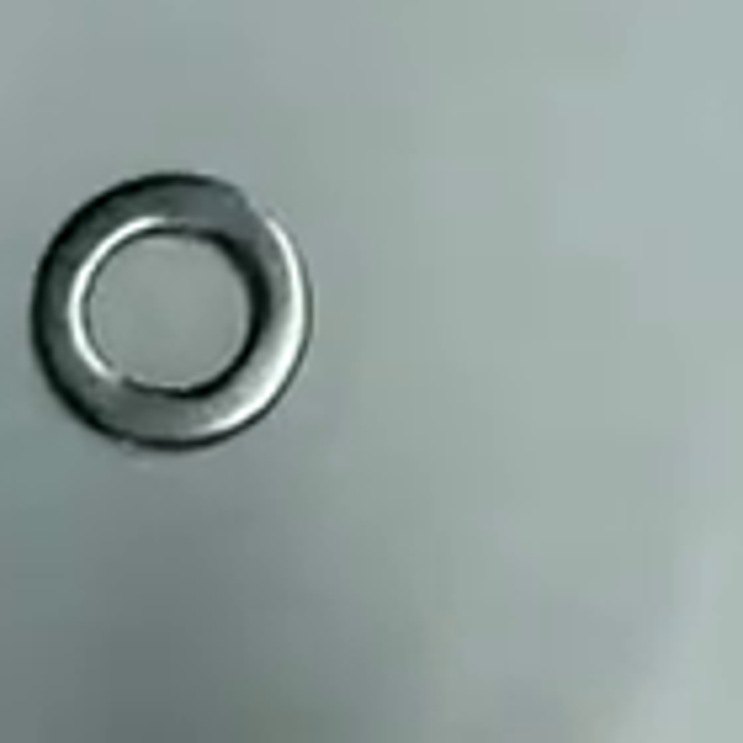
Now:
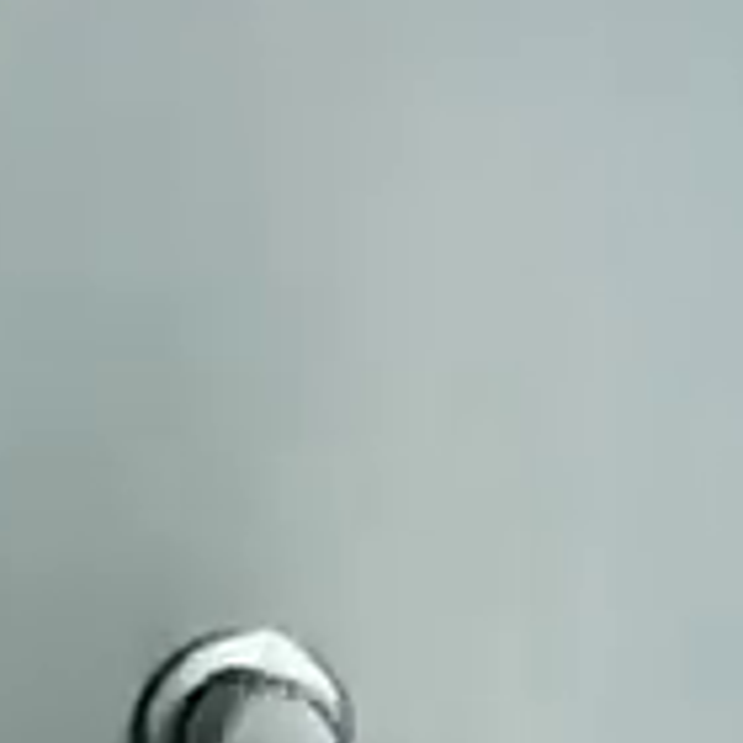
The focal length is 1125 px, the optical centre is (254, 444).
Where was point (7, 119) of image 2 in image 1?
out of view
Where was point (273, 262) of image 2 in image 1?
[411, 242]
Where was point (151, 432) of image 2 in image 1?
[197, 469]
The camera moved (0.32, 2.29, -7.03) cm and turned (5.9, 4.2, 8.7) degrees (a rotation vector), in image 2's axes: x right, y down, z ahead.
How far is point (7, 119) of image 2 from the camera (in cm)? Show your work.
Same point in image 1: out of view, so can't triangulate
Depth by eye ≈ 23.0 cm
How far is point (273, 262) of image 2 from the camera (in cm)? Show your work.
Same point in image 1: (411, 242)
Lens distortion: small
Without the rotation = (411, 242) rotated by (-5.9, -4.2, -8.7) degrees = (303, 346)
Disparity in y = 346 − 262 = 84 px
Pixels from centre = 346 − 444 = -98 px
Depth = (focal length × move down − pixels from centre × move ahead) / disparity = (1125 × 2.29 − (-98) × (-7.03)) / 84 = (2576.25 − 688.94) / 84 = 1887.31 / 84 = 22.5 cm
